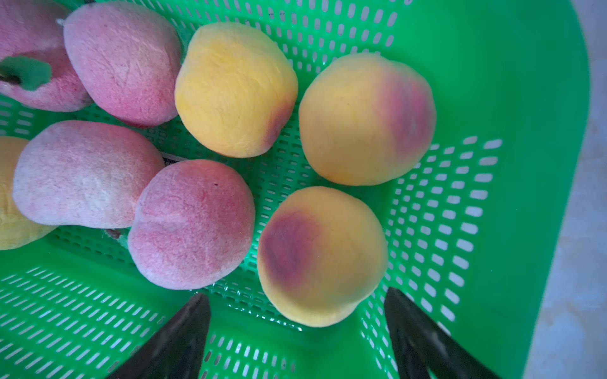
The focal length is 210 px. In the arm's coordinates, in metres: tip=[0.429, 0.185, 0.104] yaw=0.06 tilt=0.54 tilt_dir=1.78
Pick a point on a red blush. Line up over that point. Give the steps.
Red blush: at (286, 249)
Where the gripper would land: (299, 292)
Gap right in the picture ≈ -0.008 m
Gap up in the picture ≈ 0.020 m
Picture right, in the arm's axes = (cos(yaw), sin(yaw)) = (cos(0.06), sin(0.06)) = (0.998, 0.060)
Picture up, in the arm's axes = (-sin(yaw), cos(yaw)) = (-0.060, 0.998)
Move = gap right × picture right + gap up × picture up = -0.008 × (0.998, 0.060) + 0.020 × (-0.060, 0.998) = (-0.009, 0.019) m
New position = tip + move = (0.429, 0.185) + (-0.009, 0.019) = (0.420, 0.204) m
Distance to move = √((-0.009)² + 0.019²) = 0.021 m
Lined up already (within 0.02 m)? 0.021 ≥ 0.02, so no
